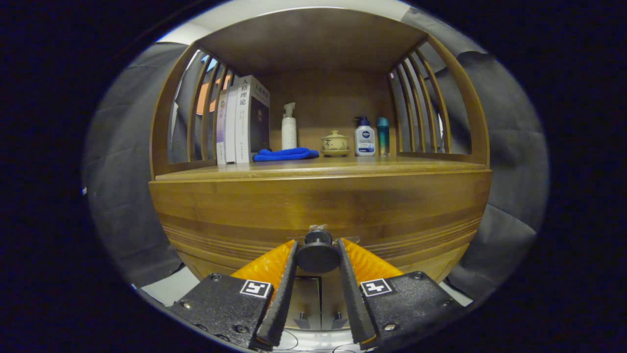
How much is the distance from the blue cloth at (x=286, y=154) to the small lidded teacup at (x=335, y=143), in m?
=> approx. 0.139 meters
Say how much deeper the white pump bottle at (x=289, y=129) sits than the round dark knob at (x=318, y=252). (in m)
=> approx. 0.326 meters
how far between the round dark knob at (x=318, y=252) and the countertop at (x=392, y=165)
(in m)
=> approx. 0.118 meters
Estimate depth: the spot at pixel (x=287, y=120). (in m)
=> approx. 0.430 meters
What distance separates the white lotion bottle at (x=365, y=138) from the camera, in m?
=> approx. 0.435 meters
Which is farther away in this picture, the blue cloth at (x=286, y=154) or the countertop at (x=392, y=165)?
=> the blue cloth
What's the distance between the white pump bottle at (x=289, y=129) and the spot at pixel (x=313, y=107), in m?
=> approx. 0.125 meters
